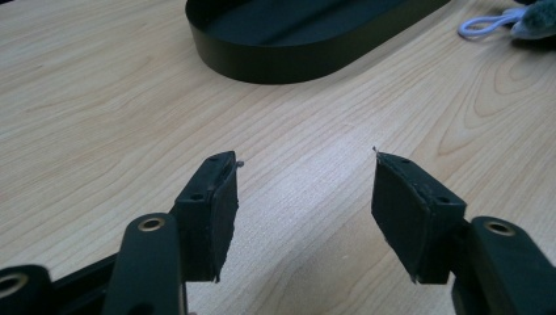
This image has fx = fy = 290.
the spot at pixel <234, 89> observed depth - 208 mm
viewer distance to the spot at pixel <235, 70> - 208 mm
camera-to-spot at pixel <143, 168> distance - 168 mm
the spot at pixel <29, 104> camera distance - 211 mm
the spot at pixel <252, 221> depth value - 144 mm
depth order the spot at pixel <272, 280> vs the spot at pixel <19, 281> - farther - The spot at pixel <272, 280>
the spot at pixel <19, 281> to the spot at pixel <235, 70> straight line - 178 mm
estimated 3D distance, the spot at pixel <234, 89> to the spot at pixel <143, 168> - 84 mm
